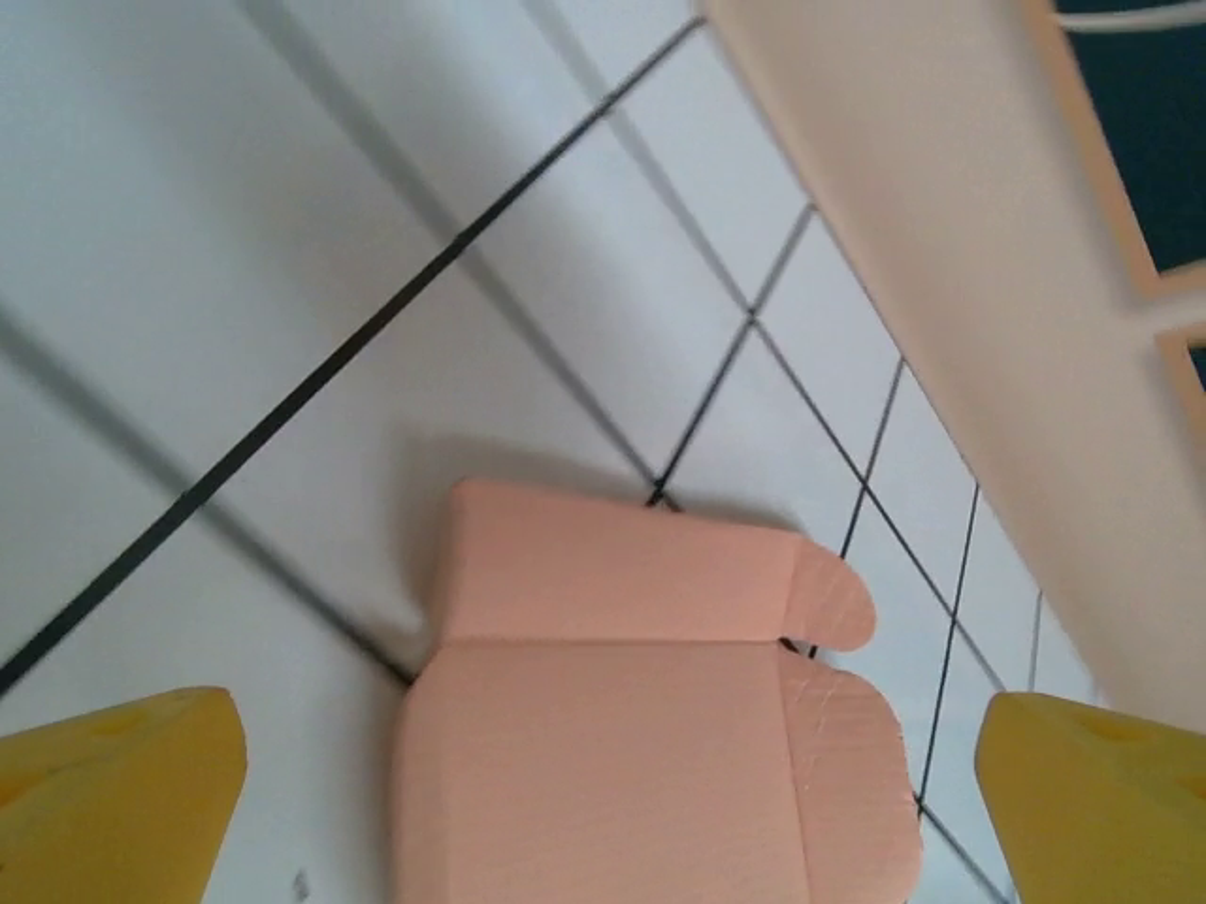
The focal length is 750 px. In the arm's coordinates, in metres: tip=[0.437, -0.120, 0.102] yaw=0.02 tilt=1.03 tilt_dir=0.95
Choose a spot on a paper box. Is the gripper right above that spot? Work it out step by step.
Paper box: pixel (617, 739)
Going straight down, the gripper lands at: (300, 710)
Gap right in the image ≈ 0.093 m
Gap up in the image ≈ -0.010 m
Image right, in the arm's axes = (cos(yaw), sin(yaw)) = (cos(0.02), sin(0.02)) = (1.000, 0.020)
Image up, in the arm's axes = (-sin(yaw), cos(yaw)) = (-0.020, 1.000)
Move = gap right * image right + gap up * image up = 0.093 * (1.000, 0.020) + (-0.010) * (-0.020, 1.000) = (0.093, -0.008) m
Target = tip + move = (0.437, -0.120) + (0.093, -0.008) = (0.530, -0.128) m
Distance to move = sqrt(0.093^2 + (-0.008)^2) = 0.093 m
Lined up (within 0.02 m)? 0.093 >= 0.02, so no
